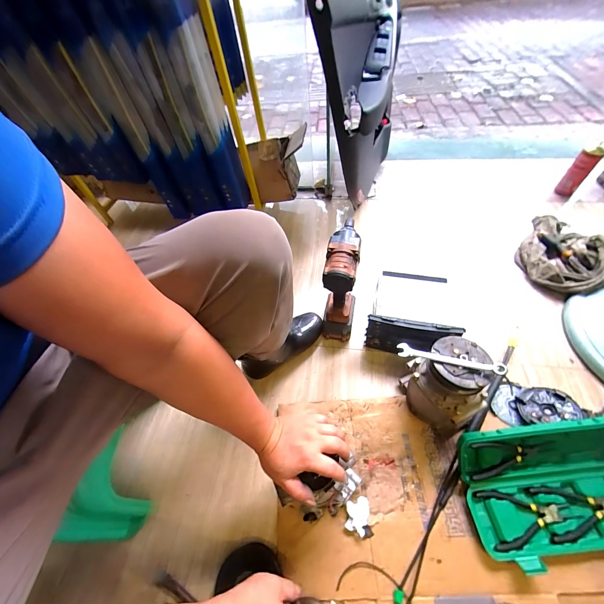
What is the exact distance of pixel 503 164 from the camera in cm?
131.8

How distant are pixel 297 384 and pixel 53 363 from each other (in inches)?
19.51

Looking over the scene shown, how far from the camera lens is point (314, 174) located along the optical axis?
1372mm

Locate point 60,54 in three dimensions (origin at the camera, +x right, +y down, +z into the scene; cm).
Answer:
(-50.0, -51.1, 56.1)

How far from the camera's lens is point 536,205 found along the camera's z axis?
110.1cm

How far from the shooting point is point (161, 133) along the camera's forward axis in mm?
695

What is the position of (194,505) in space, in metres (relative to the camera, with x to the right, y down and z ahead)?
(-0.224, 0.426, 0.568)

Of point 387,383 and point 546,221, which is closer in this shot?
point 387,383

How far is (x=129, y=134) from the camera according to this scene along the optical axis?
0.70 m

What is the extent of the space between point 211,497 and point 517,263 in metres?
1.11

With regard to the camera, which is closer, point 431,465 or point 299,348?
point 431,465

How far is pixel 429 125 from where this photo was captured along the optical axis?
7.347 feet

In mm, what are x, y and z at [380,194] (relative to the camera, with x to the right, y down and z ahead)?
(349, -477, 1200)

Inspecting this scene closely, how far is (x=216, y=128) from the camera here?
0.71 metres

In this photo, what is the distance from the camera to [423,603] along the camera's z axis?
1.498 feet

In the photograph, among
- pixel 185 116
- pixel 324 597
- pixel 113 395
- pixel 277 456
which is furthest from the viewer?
pixel 185 116

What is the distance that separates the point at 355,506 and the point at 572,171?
1.41 metres

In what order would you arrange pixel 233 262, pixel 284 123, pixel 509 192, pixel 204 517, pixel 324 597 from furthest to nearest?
pixel 284 123, pixel 509 192, pixel 204 517, pixel 324 597, pixel 233 262

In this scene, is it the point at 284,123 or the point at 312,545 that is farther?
the point at 284,123

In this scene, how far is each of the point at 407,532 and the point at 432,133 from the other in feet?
8.13

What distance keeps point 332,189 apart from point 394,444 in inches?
38.21

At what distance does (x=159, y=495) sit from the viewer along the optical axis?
591 mm

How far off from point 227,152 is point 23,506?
804 mm
